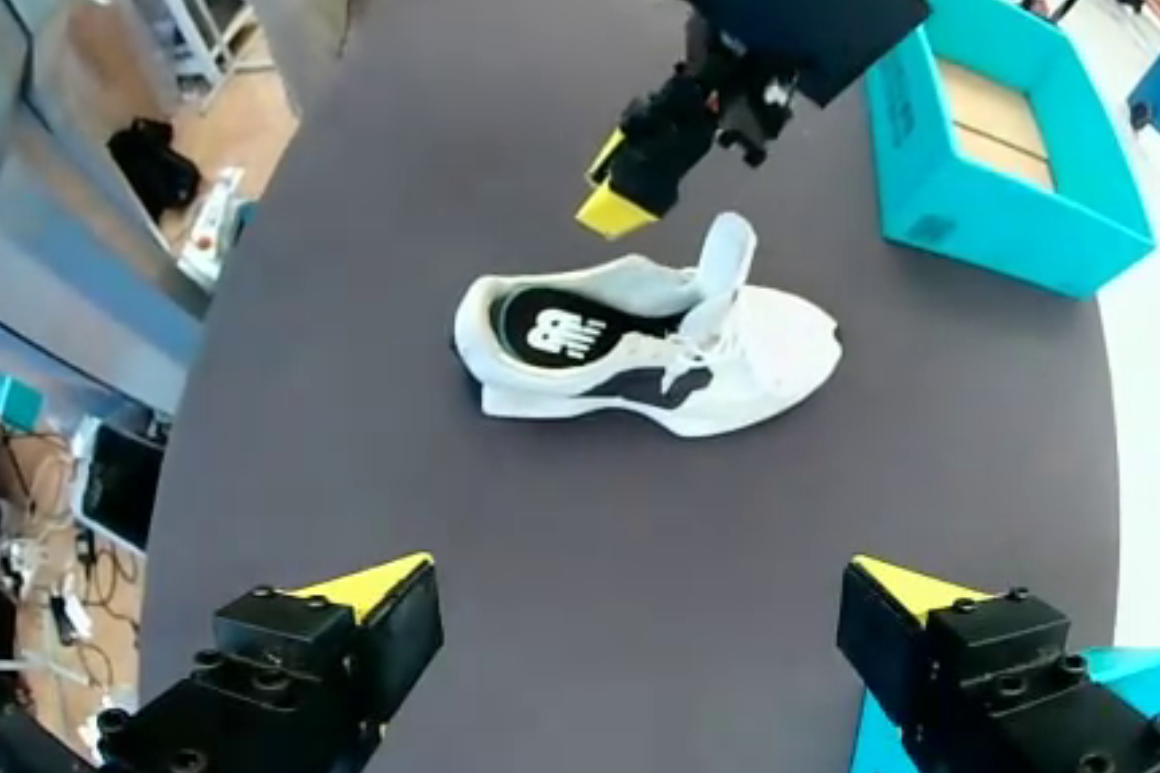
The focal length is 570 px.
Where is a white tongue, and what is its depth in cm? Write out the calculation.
Position in the image: (728, 251)
Opposite edges: (698, 341), (740, 216)
Span in the image = sqrt((740 - 698)^2 + (341 - 216)^2) = 132 px
Actual span: about 8.1 cm
Depth = focal length * actual span / span in the image = 570 * 8.1 / 132 = 35.0 cm
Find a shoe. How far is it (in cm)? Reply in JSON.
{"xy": [698, 351], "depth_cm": 36.7}
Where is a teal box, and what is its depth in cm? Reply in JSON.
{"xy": [1069, 238], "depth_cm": 44.4}
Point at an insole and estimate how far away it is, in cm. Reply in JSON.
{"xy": [555, 329], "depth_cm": 38.3}
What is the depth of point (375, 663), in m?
0.073
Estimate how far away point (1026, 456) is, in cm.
46.6
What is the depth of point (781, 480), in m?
0.439
